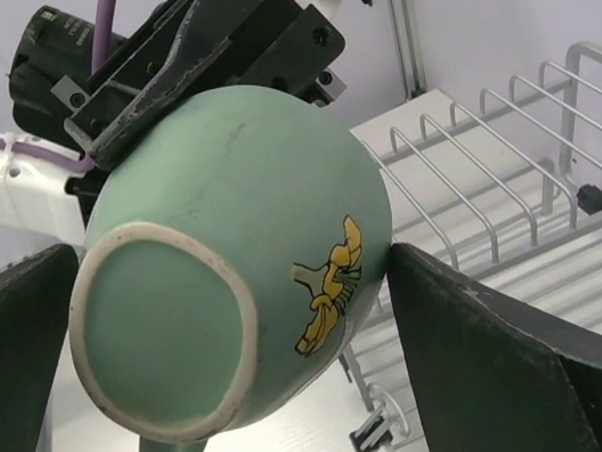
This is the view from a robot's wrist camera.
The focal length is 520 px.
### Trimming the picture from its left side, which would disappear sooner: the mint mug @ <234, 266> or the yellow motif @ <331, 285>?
The mint mug

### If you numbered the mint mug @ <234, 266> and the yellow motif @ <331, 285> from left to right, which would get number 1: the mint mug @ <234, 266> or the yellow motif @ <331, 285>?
The mint mug

